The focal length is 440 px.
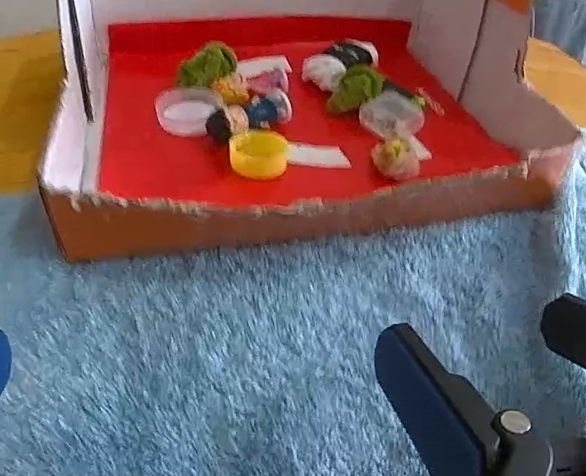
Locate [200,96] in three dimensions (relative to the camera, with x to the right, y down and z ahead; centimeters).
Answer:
(-5.5, -8.7, 25.7)

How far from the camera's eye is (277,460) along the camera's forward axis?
138 millimetres

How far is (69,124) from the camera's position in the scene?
0.189m

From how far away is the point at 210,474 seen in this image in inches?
5.15

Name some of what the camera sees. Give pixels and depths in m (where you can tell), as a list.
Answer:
- dark-haired figurine (247, 117): 0.235 m
- yellow cap (259, 154): 0.231 m
- clear round lid (187, 109)
- clear capsule (390, 115)
- blue towel (191, 385): 0.150 m
- orange cardboard box (263, 217): 0.160 m

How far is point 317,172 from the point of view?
9.12 inches

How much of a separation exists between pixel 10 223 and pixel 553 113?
0.310 m

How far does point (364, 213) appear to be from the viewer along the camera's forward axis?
187mm

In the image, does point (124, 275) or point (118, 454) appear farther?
point (124, 275)

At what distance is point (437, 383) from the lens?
0.291ft

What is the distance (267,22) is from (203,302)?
0.786ft

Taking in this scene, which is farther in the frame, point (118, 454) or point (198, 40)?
point (198, 40)

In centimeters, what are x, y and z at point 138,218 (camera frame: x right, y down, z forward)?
(-5.6, -0.7, 15.4)

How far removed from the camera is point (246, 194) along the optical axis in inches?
8.38

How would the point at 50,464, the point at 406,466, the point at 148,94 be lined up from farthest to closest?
the point at 148,94, the point at 406,466, the point at 50,464

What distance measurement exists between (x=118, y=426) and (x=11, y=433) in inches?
1.57

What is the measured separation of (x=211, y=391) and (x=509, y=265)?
159mm

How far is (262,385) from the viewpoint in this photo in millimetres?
156
